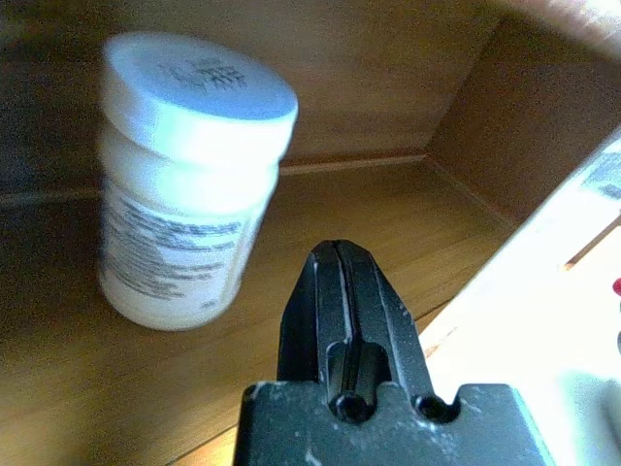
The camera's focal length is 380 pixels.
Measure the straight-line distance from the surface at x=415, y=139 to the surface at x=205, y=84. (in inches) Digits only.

11.2

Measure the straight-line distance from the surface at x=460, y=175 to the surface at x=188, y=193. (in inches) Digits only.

12.5

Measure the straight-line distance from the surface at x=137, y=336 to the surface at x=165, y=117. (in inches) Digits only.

3.7

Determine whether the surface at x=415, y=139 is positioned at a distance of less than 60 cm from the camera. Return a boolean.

True

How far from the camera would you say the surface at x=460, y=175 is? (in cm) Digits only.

37.1

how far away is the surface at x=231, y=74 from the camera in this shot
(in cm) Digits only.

13.0

